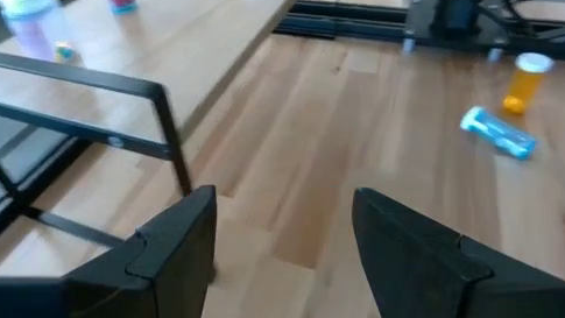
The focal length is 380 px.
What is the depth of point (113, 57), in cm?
26.4
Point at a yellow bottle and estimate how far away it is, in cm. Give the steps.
Pixel: (532, 62)
Edge pixels: (506, 110), (539, 54)
Size in the image = √((539 − 506)² + (110 − 54)²) = 65 px
Real size ≈ 6.3 cm
Depth = focal length × real size / size in the image = 380 × 6.3 / 65 = 36.8 cm
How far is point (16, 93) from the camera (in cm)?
23.9
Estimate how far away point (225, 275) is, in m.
0.293
